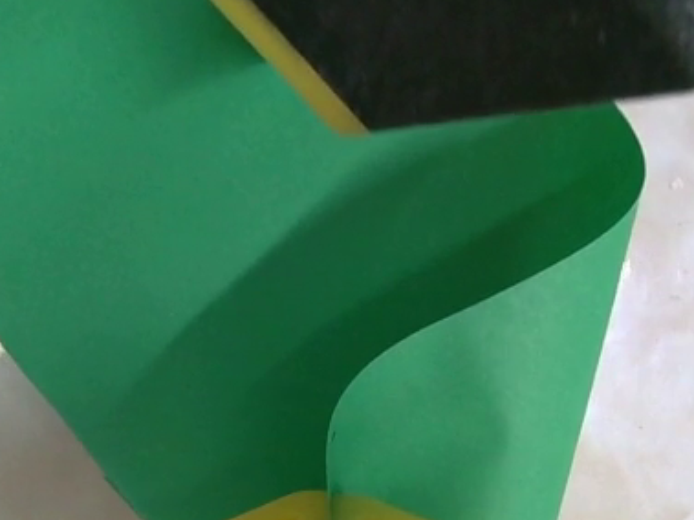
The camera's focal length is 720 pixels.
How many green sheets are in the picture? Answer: There is one green sheet, curled over on itself.
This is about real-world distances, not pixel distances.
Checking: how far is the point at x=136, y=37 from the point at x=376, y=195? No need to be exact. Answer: 4 centimeters
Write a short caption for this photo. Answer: Curled green sheet on a pale surface
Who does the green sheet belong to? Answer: The photo doesn't show who owns the green sheet, so I can't tell.
